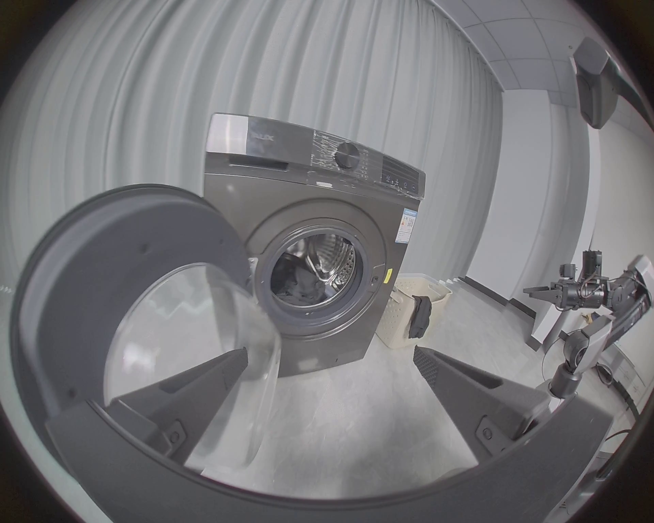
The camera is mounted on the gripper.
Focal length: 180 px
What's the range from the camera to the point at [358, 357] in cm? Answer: Roughly 75.4 centimetres
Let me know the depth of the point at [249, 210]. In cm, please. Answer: Roughly 35.3 centimetres
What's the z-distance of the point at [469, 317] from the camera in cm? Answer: Roughly 130.1 centimetres
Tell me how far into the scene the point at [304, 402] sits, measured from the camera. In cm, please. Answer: Roughly 55.7 centimetres
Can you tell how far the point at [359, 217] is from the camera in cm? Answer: Roughly 46.6 centimetres
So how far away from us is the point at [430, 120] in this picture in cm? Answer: Roughly 95.6 centimetres
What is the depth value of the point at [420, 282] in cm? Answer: Roughly 108.4 centimetres
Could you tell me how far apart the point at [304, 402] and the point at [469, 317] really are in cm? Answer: Roughly 157.3 centimetres
